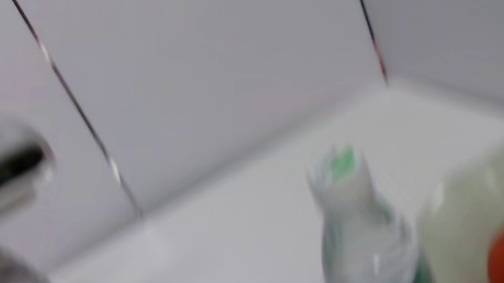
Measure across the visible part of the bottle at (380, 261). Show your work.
Actual size ≈ 5.6 cm
Endpoints: (325, 282), (419, 248)
Apparent size = √((419 − 325)² + (282 − 248)²) = 100 px
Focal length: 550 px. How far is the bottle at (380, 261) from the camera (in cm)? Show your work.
Depth = focal length × actual size ÷ apparent size = 550 × 5.6 ÷ 100 = 30.8 cm
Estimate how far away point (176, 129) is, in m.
0.763
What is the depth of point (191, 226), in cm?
71.2
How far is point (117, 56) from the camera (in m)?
0.708
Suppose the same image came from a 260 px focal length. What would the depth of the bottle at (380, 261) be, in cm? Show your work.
Depth = focal length × actual size ÷ apparent size = 260 × 5.6 ÷ 100 = 14.6 cm
